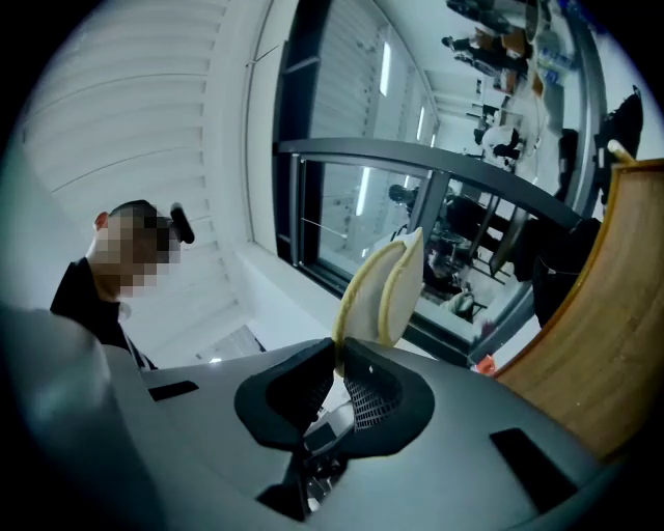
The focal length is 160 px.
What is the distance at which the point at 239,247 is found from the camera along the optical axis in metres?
1.486

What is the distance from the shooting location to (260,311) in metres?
1.708

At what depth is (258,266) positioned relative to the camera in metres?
1.275

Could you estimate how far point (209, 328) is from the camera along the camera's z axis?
1781 millimetres

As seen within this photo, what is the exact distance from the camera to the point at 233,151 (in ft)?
3.383

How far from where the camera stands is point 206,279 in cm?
162.7

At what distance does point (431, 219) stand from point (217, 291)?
2.404 meters

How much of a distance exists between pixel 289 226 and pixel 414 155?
0.934 m

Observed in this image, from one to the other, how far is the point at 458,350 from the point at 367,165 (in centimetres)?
117.1

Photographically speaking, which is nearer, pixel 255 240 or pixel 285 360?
pixel 285 360

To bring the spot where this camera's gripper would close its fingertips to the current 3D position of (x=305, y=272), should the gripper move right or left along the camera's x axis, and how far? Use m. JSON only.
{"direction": "left", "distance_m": 0.246}

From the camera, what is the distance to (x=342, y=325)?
0.104 metres

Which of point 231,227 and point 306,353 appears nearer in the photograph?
point 306,353

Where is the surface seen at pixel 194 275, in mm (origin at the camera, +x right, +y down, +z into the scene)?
(-1670, 118, 1474)

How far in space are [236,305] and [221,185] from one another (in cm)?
175.0

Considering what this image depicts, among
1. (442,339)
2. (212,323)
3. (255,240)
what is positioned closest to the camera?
(442,339)

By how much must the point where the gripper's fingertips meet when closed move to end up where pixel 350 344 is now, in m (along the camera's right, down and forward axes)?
(0.016, 0.000, -0.009)

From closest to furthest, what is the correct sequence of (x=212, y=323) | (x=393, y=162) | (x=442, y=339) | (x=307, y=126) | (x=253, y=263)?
(x=393, y=162) < (x=442, y=339) < (x=307, y=126) < (x=253, y=263) < (x=212, y=323)

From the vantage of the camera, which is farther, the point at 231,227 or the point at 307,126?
the point at 231,227

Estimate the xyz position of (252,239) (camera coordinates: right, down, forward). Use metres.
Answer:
(-0.903, -0.281, 1.555)

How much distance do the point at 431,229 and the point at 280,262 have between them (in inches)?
45.73

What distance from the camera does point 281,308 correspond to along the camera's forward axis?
120.6cm

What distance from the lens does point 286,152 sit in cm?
88.0

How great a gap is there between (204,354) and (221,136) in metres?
5.264

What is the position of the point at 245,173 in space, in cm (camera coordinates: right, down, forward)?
(-82.3, -82.2, 118.0)

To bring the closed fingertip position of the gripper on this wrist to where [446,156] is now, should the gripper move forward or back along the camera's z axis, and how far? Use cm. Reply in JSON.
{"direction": "forward", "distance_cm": 31.2}

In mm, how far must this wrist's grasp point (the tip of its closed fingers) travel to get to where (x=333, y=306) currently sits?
939
